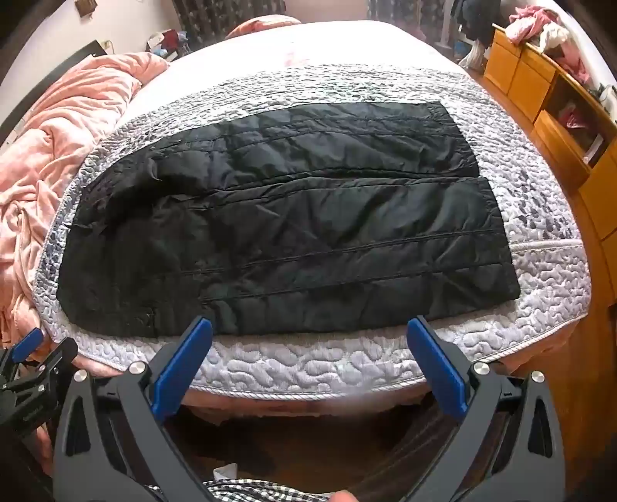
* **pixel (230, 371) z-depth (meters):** 0.252
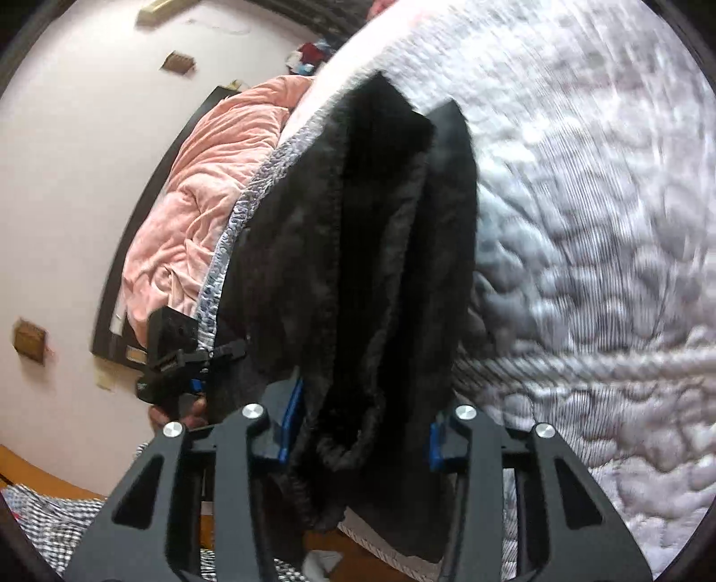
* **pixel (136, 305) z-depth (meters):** 0.627
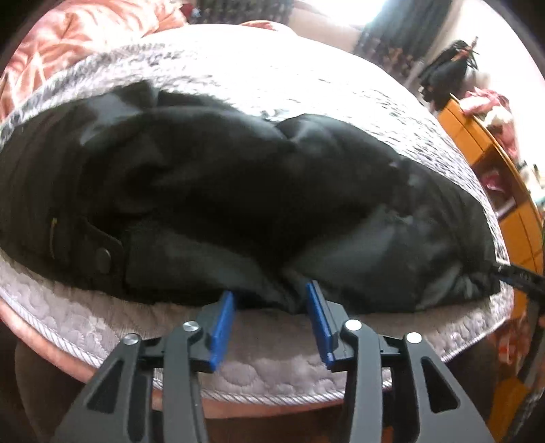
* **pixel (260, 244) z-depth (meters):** 0.138
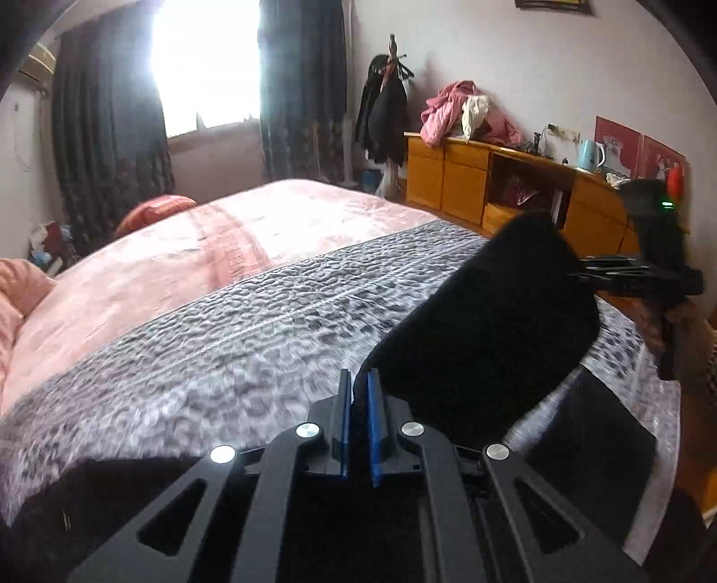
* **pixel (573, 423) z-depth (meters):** 0.222
